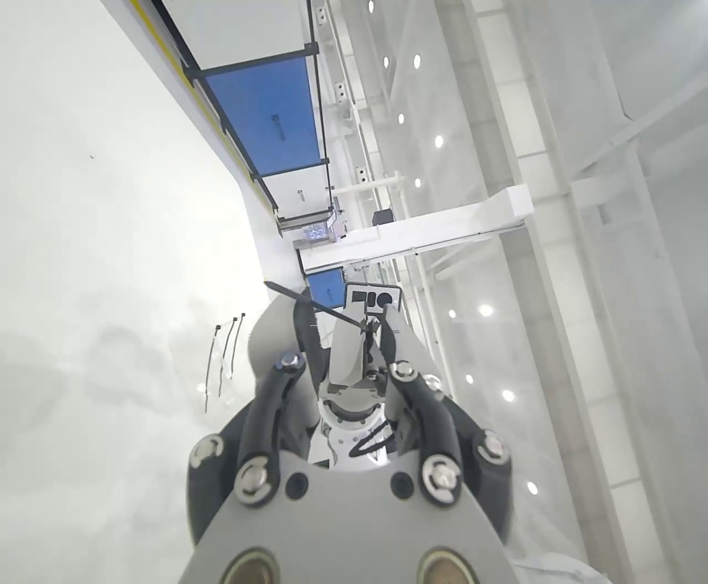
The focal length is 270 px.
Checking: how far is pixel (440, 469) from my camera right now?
about 6.1 centimeters

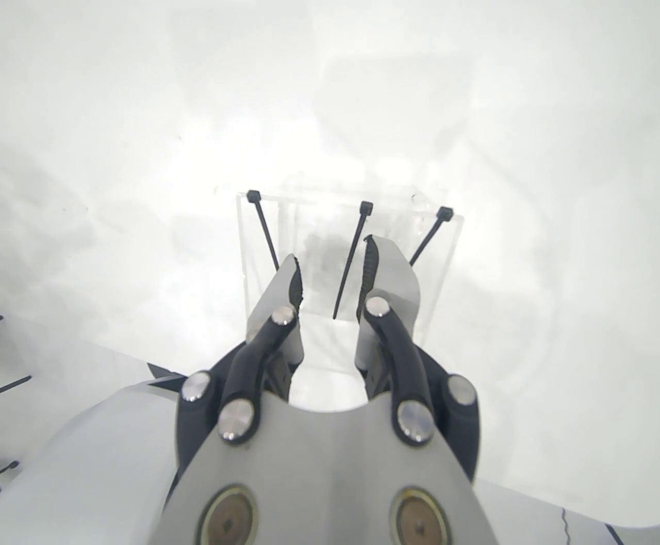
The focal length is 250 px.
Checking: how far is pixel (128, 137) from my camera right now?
about 13.5 centimeters

